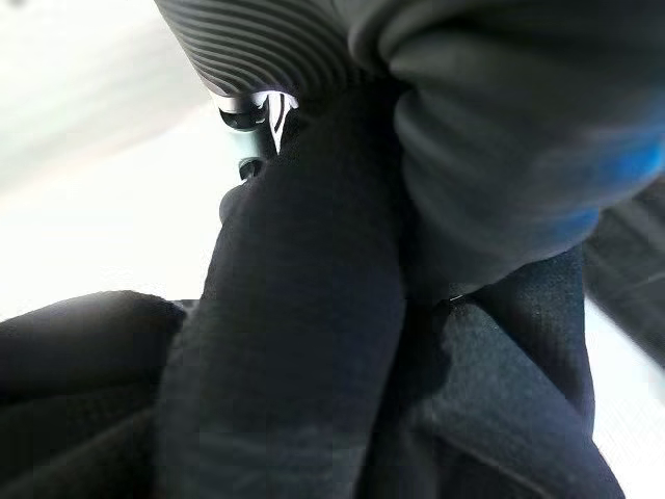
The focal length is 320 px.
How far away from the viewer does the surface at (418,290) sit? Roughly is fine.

Maybe 7 centimeters.

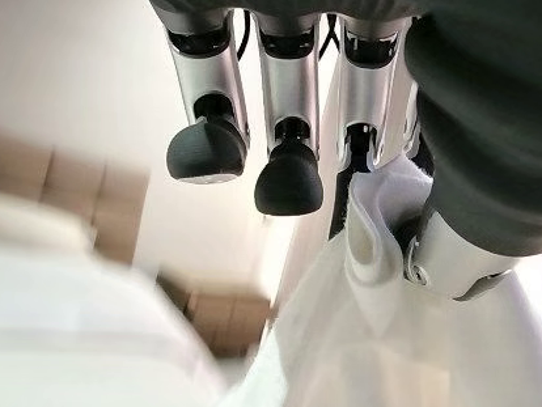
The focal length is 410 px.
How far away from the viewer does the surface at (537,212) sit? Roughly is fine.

Maybe 6 centimeters.

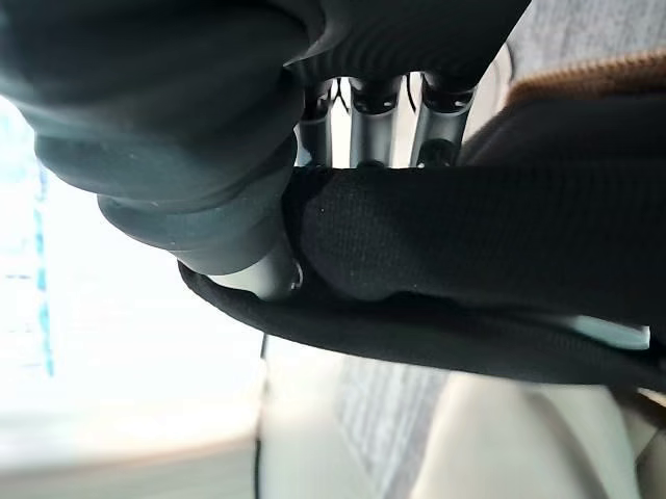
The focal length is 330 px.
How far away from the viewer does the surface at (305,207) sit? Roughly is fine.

Maybe 8 centimeters.

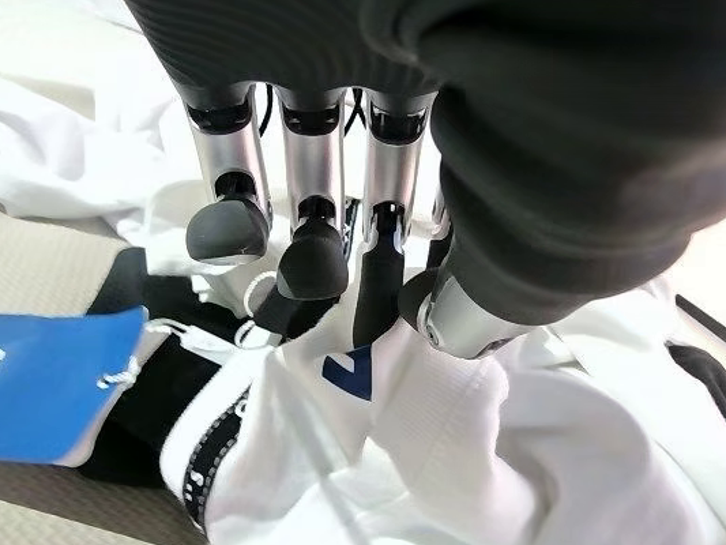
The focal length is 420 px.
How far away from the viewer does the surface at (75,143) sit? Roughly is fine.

Maybe 22 centimeters.

